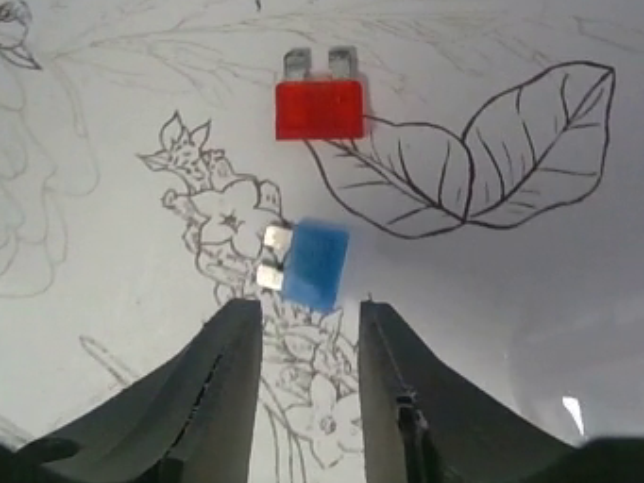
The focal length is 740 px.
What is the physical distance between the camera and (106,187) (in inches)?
6.83

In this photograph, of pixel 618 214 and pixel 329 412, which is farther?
pixel 329 412

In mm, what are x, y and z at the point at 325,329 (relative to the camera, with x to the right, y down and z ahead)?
(1, 20, 174)

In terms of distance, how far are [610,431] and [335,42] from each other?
0.350 ft

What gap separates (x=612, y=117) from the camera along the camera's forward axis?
5.98 inches

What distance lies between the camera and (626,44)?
14.8cm

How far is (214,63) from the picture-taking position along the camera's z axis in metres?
0.162

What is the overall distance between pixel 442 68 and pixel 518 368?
0.069 m

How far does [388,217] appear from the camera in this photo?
0.540 feet

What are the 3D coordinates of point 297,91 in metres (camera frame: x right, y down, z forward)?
(-0.005, -0.032, 0.159)

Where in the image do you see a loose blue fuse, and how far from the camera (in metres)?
(314, 266), 0.169 metres

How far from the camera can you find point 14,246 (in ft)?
0.594

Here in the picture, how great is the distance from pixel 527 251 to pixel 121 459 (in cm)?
11.2

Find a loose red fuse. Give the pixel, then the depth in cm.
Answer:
(320, 108), 15.8 cm

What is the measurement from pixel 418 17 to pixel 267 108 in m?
0.038

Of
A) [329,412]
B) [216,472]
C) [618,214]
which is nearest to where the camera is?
[216,472]

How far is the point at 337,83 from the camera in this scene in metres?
0.157

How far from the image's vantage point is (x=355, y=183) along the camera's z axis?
164mm
